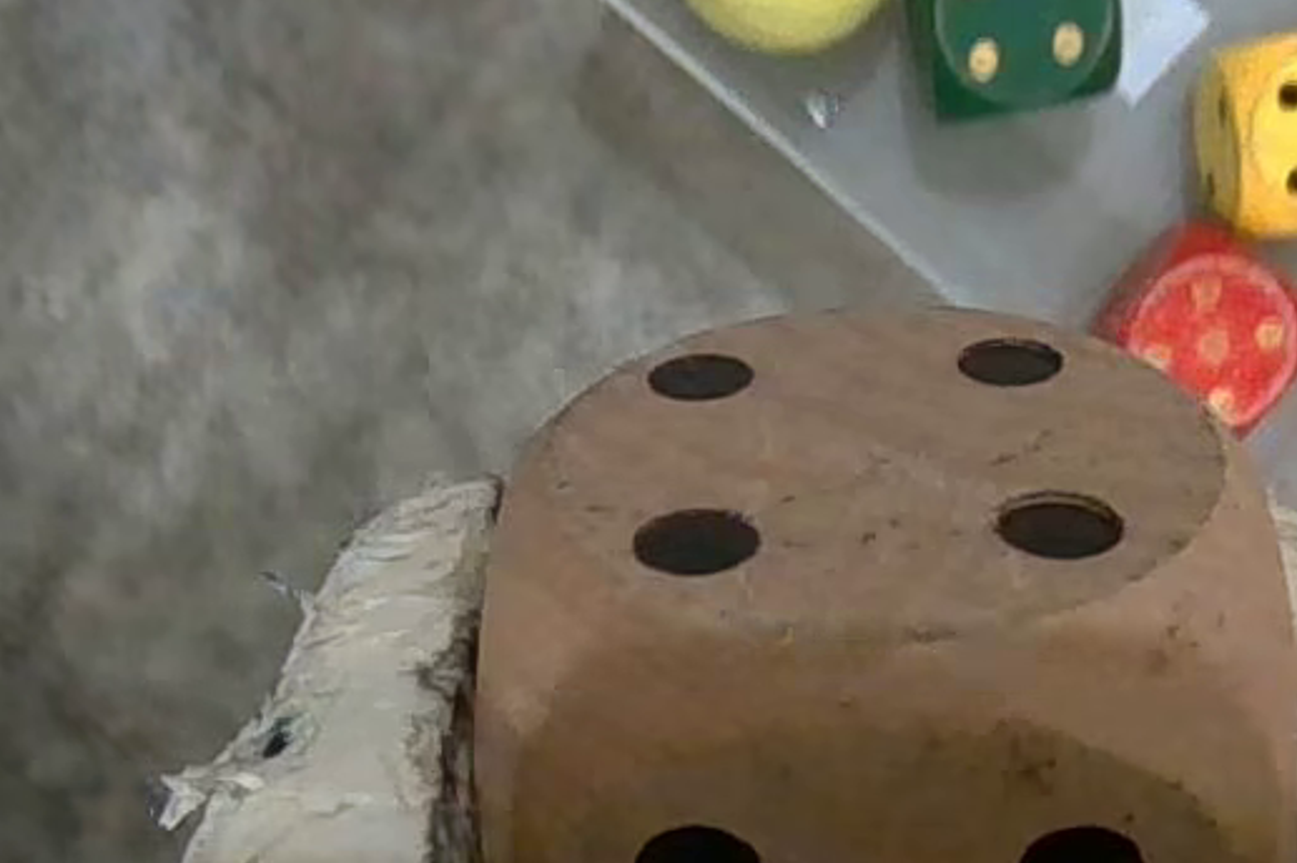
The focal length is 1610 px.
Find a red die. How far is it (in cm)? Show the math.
Pixel: (1210, 319)
Edges: (1139, 264), (1295, 377)
Size in pixels = √((1295 - 1139)² + (377 - 264)²) = 193 px
Physical size ≈ 5.1 cm
Distance = focal length × physical size / size in pixels = 1610 × 5.1 / 193 = 42.5 cm
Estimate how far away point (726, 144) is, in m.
0.467
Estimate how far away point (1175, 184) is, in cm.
46.3
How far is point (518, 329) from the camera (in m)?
0.484
